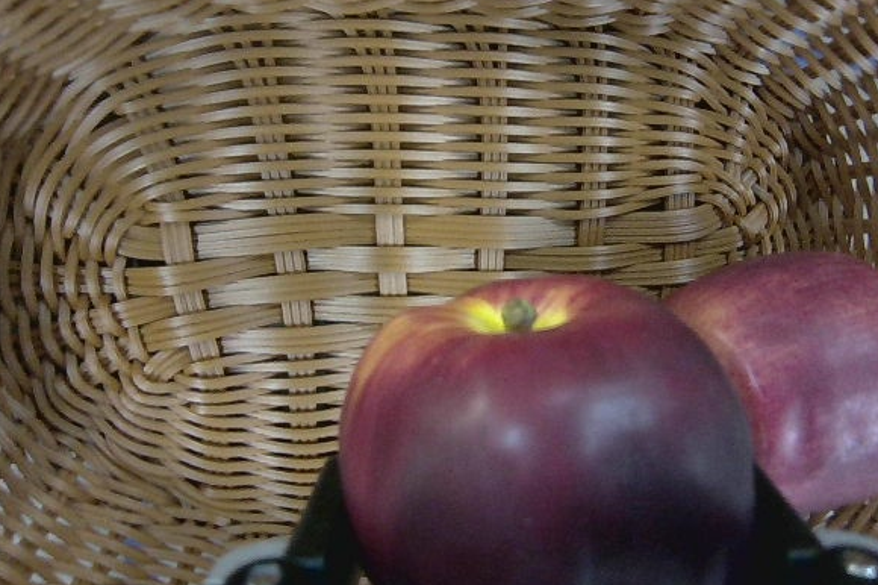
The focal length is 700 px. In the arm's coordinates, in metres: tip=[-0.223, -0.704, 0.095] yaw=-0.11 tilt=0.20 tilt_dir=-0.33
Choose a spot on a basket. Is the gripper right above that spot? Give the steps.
Basket: at (309, 102)
Where the gripper would land: (472, 368)
Gap right in the picture ~ -0.050 m
Gap up in the picture ~ 0.090 m
Picture right, in the arm's axes = (cos(yaw), sin(yaw)) = (cos(-0.11), sin(-0.11)) = (0.994, -0.110)
Picture up, in the arm's axes = (-sin(yaw), cos(yaw)) = (0.110, 0.994)
Move = gap right * picture right + gap up * picture up = -0.050 * (0.994, -0.110) + 0.090 * (0.110, 0.994) = (-0.040, 0.095) m
Goal = tip + move = (-0.223, -0.704) + (-0.040, 0.095) = (-0.263, -0.609) m
Distance to move = sqrt((-0.040)**2 + 0.095**2) = 0.103 m
Lined up (within 0.02 m)? 0.103 >= 0.02, so no
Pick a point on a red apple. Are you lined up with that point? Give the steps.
Red apple: at (545, 435)
Where the gripper would land: (472, 368)
Gap right in the picture ~ -0.009 m, after correcting for the viewing angle (in raw pixels, the point is right of the landing spot)
Gap up in the picture ~ 0.031 m, after correcting for the viewing angle (in raw pixels, the point is below the landing spot)
Picture right, in the arm's axes = (cos(yaw), sin(yaw)) = (cos(-0.11), sin(-0.11)) = (0.994, -0.110)
Picture up, in the arm's axes = (-sin(yaw), cos(yaw)) = (0.110, 0.994)
Move = gap right * picture right + gap up * picture up = -0.009 * (0.994, -0.110) + 0.031 * (0.110, 0.994) = (-0.006, 0.032) m
Goal = tip + move = (-0.223, -0.704) + (-0.006, 0.032) = (-0.229, -0.672) m
Distance to move = sqrt((-0.006)**2 + 0.032**2) = 0.033 m
Lined up (within 0.02 m)? 0.033 >= 0.02, so no
